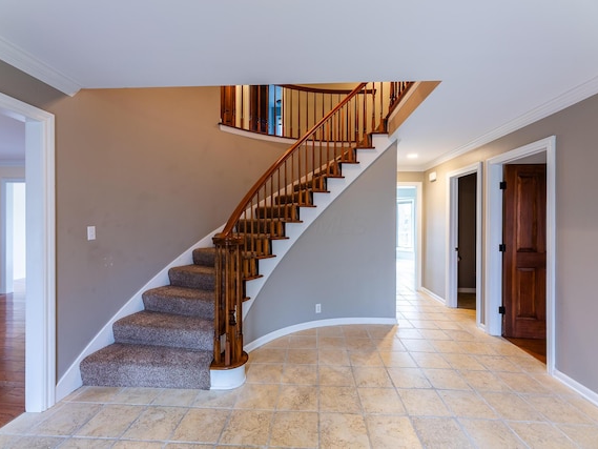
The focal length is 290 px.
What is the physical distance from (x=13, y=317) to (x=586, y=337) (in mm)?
6388

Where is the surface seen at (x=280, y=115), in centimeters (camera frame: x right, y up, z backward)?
(-35, 202, -543)

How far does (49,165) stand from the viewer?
206 cm

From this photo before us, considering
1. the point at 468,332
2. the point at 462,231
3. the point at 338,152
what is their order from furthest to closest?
the point at 462,231
the point at 338,152
the point at 468,332

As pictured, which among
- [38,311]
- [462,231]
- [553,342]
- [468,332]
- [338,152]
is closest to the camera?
[38,311]

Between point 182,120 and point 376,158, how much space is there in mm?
2415

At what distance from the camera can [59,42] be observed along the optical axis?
1.71m

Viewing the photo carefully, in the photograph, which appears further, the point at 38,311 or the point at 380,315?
the point at 380,315

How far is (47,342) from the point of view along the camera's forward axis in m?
2.08

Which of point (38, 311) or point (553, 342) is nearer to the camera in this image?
point (38, 311)

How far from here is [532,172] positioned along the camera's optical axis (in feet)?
11.1

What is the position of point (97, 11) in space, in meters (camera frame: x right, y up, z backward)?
(-0.98, 1.04, -1.44)

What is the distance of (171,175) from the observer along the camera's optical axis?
3327mm

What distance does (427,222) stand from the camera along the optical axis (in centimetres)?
539

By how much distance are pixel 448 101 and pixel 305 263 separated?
223 cm

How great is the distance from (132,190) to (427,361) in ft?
10.8

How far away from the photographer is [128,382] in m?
2.38

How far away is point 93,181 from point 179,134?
48.9 inches

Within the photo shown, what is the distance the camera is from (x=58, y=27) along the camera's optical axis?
5.16ft

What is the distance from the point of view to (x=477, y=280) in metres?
3.77

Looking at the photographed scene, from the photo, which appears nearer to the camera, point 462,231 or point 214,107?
point 214,107

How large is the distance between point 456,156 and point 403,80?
266cm

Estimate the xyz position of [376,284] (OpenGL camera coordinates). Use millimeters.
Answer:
(1011, -779, -3814)
